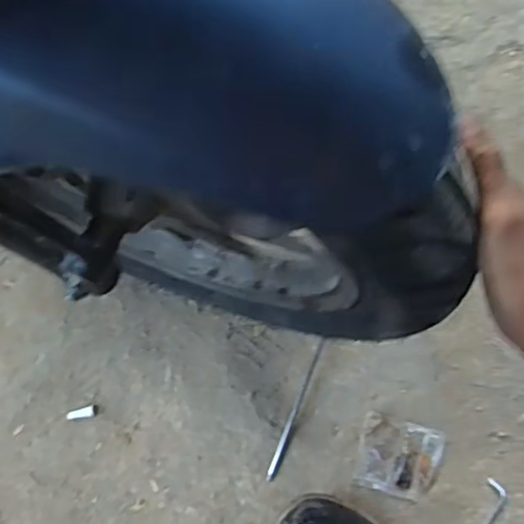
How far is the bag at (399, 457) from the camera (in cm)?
64.2
